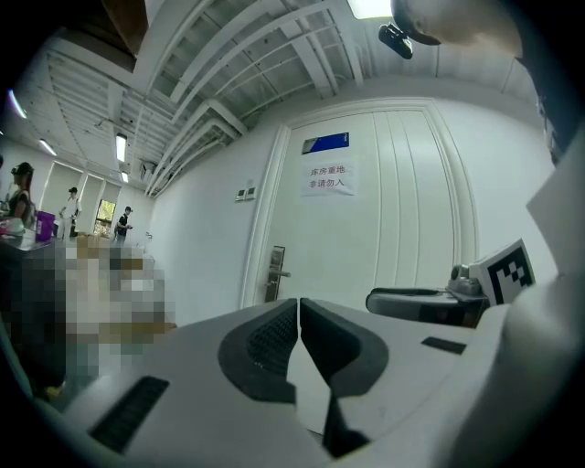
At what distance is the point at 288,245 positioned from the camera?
703mm

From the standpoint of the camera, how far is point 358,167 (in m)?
0.602

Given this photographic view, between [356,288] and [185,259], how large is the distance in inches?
67.18

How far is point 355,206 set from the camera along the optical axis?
57.8 centimetres

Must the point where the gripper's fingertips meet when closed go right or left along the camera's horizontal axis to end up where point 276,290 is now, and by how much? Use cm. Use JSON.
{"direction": "left", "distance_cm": 10.3}

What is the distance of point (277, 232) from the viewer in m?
0.755

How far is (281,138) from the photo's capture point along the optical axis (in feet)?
2.958

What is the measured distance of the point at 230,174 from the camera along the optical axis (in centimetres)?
117.0

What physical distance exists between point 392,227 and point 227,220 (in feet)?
3.510

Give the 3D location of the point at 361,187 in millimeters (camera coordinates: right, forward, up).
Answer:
(303, 579, 205)

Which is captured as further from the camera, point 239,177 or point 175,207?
point 175,207

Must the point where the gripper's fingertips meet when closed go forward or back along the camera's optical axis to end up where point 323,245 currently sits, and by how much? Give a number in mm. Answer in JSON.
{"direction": "forward", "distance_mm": 504}

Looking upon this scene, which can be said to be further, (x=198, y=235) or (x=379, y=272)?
(x=198, y=235)

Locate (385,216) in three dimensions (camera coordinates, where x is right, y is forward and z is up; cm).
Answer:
(37.1, 50.8, 6.8)

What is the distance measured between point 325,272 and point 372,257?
0.672 ft

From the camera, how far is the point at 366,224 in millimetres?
538

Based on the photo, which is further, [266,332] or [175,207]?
[175,207]

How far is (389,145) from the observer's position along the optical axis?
0.540 meters

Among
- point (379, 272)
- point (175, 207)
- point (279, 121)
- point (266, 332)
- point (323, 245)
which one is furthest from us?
point (175, 207)

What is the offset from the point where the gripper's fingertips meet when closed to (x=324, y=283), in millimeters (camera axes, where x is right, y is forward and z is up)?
(118, 463, -170)

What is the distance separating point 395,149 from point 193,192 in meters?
2.181

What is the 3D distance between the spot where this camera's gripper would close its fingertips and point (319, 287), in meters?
0.515

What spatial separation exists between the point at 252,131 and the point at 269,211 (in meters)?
1.033

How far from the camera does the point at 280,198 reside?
0.798 metres

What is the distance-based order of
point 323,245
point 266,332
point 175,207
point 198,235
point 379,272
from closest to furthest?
point 266,332 → point 379,272 → point 323,245 → point 198,235 → point 175,207

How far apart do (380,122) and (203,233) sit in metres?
1.621

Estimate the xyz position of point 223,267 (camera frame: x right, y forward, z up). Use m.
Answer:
(-0.522, 0.925, -0.254)
